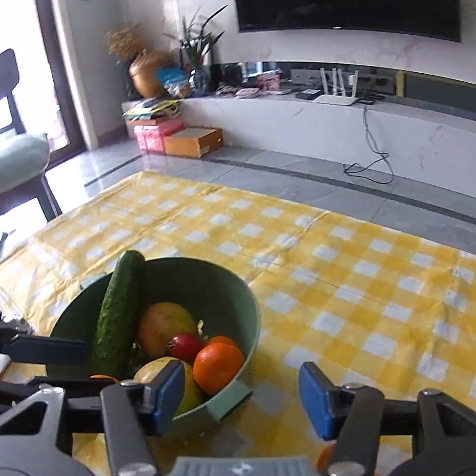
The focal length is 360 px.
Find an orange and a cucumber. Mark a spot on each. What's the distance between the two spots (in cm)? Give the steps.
Orange: at (218, 362), depth ≈ 27.3 cm
Cucumber: at (120, 310), depth ≈ 32.2 cm
Difference in the image plane ≈ 10.3 cm
Depth difference = 32.2 − 27.3 = 4.9 cm
Total distance = √(difference in the image plane² + depth difference²) = √(10.3² + 4.9²) = 11.4 cm
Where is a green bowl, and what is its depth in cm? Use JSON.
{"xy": [209, 291], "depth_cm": 36.1}
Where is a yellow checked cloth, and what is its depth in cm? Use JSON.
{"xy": [400, 313], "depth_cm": 37.8}
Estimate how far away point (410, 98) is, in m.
1.497
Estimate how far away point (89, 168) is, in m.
2.167
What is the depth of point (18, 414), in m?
0.068
